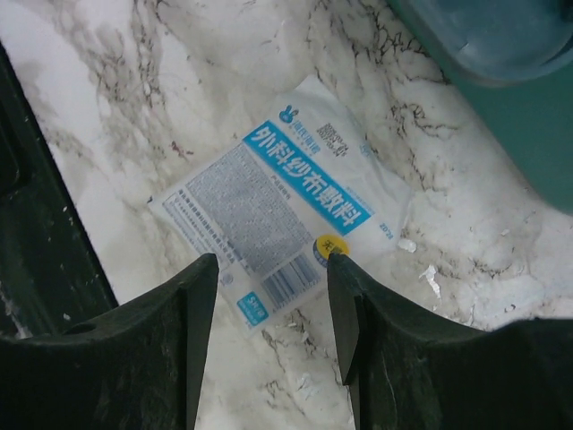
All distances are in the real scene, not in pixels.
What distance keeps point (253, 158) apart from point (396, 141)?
7.6cm

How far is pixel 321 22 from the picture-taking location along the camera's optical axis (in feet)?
0.607

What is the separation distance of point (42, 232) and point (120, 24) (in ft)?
0.435

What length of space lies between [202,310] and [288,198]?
0.277 feet

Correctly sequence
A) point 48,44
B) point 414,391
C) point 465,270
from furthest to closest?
point 48,44 → point 465,270 → point 414,391

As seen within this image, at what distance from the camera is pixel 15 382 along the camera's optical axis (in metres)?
0.041

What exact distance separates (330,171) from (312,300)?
0.235 ft

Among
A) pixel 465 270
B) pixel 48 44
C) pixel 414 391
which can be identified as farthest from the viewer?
pixel 48 44

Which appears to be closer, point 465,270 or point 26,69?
point 465,270

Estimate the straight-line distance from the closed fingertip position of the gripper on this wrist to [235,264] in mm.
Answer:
48

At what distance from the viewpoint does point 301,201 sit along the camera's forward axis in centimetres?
18.7

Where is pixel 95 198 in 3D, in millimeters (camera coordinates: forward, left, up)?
(209, 115, 11)

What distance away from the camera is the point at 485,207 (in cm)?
18.2

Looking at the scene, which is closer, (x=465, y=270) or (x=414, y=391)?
(x=414, y=391)

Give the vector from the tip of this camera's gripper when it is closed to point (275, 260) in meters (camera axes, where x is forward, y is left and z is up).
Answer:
(0.039, 0.000, -0.005)

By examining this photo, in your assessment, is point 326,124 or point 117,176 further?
point 117,176

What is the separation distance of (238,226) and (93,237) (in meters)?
0.093

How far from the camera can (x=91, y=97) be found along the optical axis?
0.671ft

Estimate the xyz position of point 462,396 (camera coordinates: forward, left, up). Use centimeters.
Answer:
(4.7, -2.3, -2.4)

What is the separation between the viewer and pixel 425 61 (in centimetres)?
18.0

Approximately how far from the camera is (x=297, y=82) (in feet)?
0.620

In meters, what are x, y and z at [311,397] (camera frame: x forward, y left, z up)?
(0.201, -0.013, -0.104)

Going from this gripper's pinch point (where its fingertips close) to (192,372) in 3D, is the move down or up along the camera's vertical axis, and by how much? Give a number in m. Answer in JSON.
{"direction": "down", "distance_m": 0.029}

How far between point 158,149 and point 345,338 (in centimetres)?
15.0

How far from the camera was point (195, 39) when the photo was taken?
0.194m

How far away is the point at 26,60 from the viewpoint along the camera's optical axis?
0.682ft

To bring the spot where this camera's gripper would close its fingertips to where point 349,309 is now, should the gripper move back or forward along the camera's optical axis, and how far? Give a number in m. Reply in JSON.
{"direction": "back", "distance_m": 0.048}
